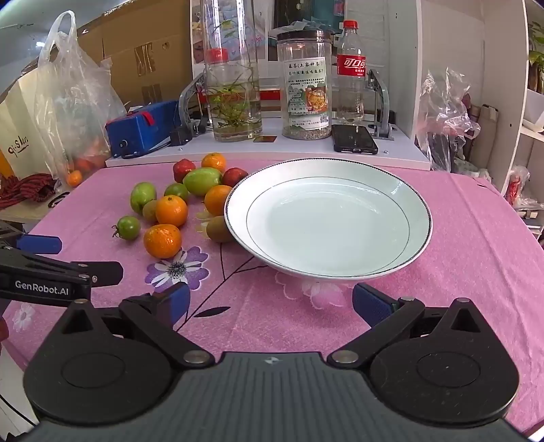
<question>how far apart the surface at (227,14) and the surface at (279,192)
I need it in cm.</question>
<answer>~33.0 centimetres</answer>
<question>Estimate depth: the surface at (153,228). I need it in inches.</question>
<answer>~8.6 inches</answer>
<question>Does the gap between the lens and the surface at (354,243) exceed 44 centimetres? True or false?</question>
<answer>false</answer>
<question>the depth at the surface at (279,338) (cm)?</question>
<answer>~16.0 centimetres</answer>
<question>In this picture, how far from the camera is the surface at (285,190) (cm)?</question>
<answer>~29.9 centimetres</answer>
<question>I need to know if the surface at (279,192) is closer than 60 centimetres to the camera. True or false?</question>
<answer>true</answer>
